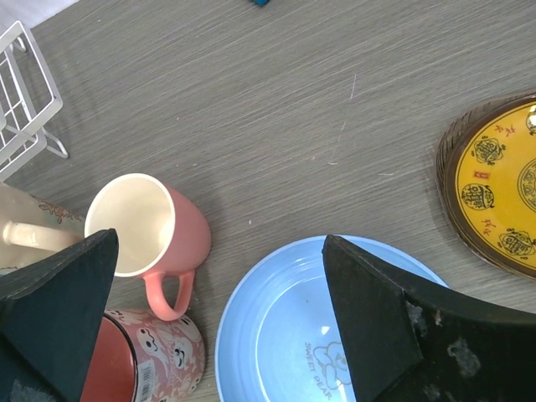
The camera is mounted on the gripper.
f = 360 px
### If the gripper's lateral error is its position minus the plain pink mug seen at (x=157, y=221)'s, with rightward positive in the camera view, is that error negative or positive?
positive

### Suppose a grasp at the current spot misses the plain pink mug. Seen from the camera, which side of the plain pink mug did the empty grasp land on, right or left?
right

